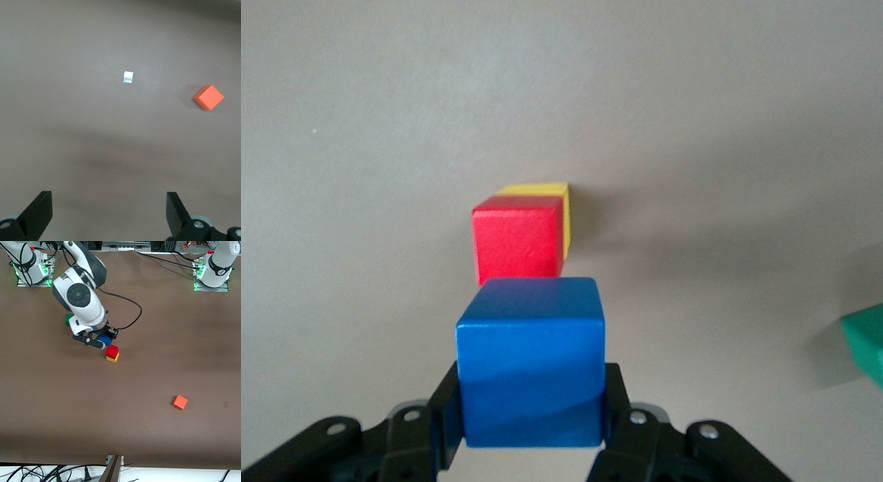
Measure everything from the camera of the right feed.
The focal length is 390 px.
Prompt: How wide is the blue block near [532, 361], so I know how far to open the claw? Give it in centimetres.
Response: about 4.9 centimetres

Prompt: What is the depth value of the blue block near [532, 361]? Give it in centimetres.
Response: about 13.2 centimetres

